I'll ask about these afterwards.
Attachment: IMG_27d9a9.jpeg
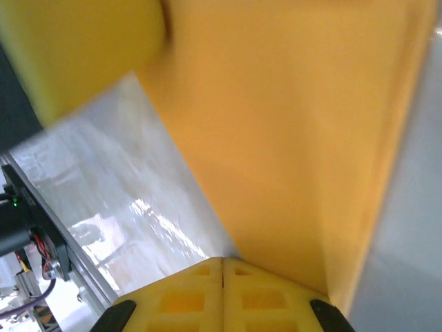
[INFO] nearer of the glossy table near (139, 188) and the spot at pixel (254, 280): The spot at pixel (254, 280)
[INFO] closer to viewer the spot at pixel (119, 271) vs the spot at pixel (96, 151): The spot at pixel (96, 151)
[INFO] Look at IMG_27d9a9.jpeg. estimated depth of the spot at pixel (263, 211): 7.3 cm
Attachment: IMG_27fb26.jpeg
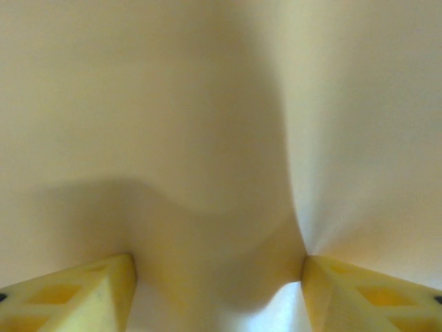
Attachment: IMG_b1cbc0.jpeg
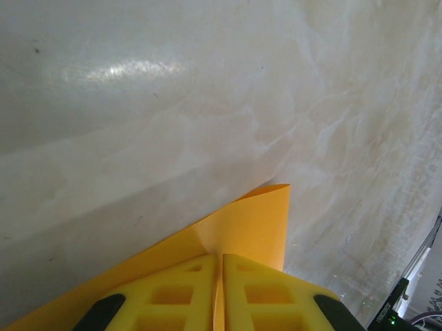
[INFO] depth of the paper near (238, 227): 9.4 cm
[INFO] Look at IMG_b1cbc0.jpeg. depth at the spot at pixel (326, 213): 14.6 cm
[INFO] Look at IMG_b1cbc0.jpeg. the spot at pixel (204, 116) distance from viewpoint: 7.1 cm
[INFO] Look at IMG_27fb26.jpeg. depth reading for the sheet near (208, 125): 7.3 cm
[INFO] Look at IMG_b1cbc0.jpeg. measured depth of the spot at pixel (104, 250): 6.4 cm
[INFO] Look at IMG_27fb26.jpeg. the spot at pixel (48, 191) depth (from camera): 8.2 cm
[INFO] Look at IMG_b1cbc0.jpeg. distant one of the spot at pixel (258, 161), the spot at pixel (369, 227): The spot at pixel (369, 227)
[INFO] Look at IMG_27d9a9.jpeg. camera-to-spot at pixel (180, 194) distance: 9.9 cm
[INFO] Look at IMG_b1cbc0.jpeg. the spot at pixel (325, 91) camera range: 10.7 cm
